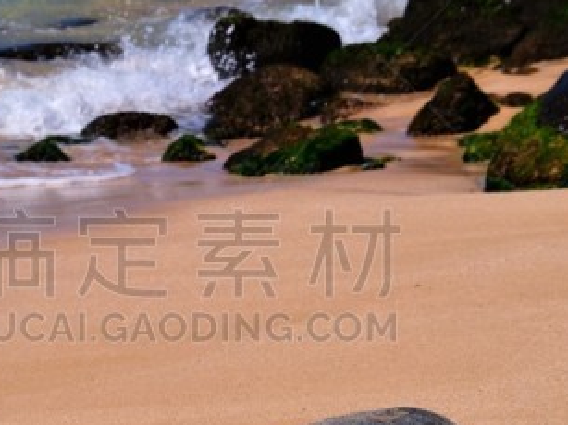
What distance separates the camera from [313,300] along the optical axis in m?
7.04

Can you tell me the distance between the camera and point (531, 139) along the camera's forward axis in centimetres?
940

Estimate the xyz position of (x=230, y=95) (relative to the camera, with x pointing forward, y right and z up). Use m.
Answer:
(12.38, -0.45, 0.97)

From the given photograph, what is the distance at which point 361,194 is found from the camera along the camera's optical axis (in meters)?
9.11

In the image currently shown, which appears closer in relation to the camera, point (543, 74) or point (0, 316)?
point (0, 316)

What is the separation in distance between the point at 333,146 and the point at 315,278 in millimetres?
2932

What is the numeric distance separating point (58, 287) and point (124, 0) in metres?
9.77

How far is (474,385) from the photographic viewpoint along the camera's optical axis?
18.9 ft

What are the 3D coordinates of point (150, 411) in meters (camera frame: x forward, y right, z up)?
(5.79, -0.52, -0.78)

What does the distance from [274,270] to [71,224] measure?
6.22 feet

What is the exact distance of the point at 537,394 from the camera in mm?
5602

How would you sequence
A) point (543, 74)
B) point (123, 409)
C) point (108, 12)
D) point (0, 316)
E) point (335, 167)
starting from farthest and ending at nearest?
point (108, 12) → point (543, 74) → point (335, 167) → point (0, 316) → point (123, 409)

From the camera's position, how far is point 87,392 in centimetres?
607

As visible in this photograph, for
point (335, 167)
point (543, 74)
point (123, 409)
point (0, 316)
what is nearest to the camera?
point (123, 409)

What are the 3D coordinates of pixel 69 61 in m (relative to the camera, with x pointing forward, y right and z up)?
(14.14, -2.05, 1.44)

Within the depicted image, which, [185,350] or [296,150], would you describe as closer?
[185,350]

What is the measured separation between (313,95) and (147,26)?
11.5 feet

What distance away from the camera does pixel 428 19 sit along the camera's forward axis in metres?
14.4

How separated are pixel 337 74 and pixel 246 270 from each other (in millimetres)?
5844

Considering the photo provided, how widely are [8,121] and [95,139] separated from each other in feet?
3.01

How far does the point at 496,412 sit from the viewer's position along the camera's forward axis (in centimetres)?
546

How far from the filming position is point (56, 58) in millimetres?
14253
